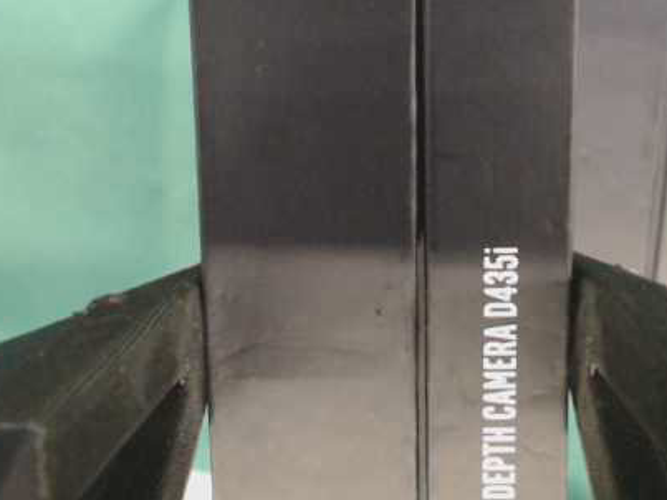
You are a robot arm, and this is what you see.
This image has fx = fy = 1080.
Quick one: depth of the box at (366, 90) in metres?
About 0.123 meters

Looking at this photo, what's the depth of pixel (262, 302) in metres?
About 0.134 meters

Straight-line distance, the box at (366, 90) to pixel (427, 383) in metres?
About 0.038 meters

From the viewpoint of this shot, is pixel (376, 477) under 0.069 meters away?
No

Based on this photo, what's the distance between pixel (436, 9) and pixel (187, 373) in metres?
About 0.060 meters

